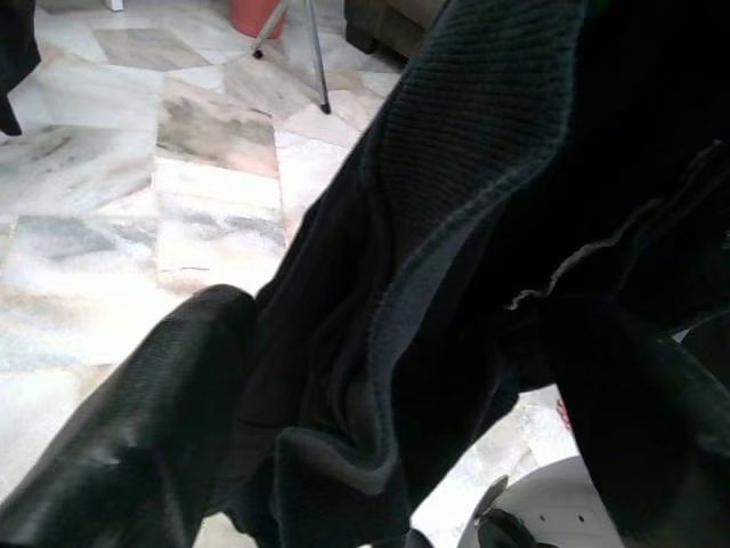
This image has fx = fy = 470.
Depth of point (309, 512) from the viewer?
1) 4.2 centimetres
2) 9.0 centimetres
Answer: 2
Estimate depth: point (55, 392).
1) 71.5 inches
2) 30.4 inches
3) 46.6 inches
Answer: 2
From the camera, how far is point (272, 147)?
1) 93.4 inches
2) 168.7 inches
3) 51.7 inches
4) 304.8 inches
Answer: 3
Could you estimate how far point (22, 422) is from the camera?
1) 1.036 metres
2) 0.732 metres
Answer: 2
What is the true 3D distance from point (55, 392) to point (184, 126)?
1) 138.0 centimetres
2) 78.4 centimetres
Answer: 2
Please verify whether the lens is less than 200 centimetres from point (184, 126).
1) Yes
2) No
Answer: 1
